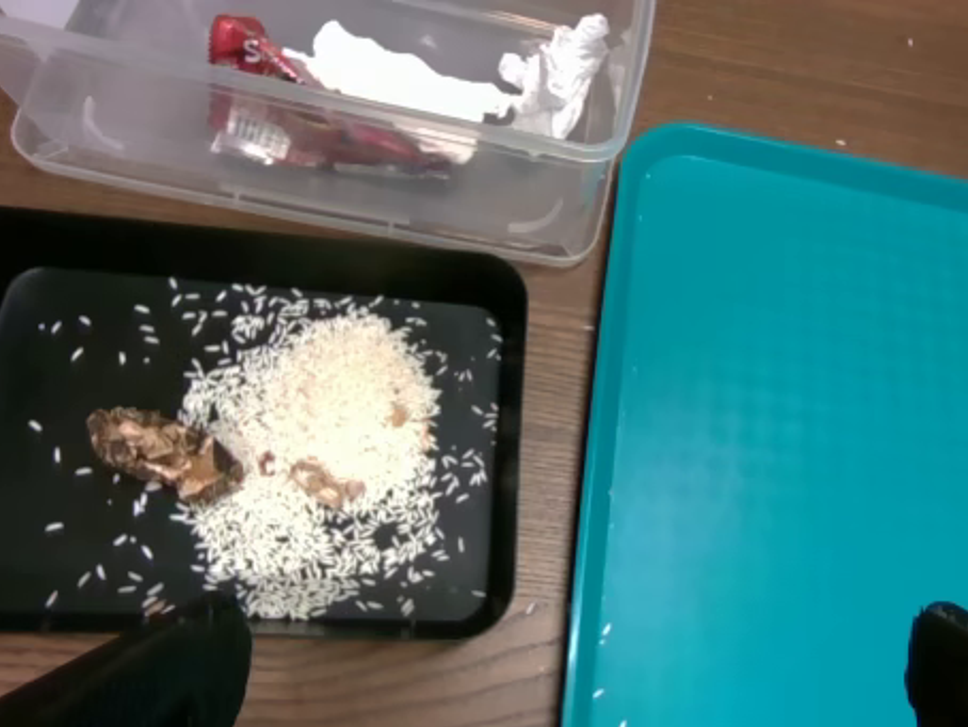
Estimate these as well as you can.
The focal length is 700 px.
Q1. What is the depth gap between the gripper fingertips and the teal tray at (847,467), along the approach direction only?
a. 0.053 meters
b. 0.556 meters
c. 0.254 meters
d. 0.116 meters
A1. c

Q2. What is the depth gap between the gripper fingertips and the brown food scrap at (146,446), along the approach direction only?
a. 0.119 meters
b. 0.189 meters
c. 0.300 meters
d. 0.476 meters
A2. b

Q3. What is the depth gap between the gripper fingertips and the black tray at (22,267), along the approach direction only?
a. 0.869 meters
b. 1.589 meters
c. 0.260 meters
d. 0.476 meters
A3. c

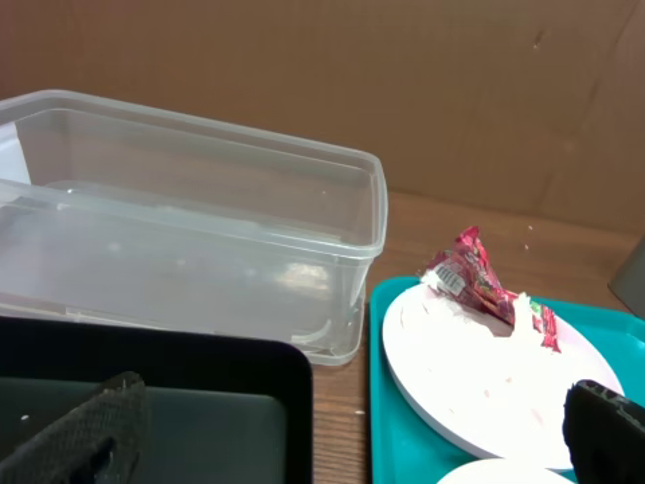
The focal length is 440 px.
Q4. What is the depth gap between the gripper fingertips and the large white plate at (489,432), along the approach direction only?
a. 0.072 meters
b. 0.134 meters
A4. b

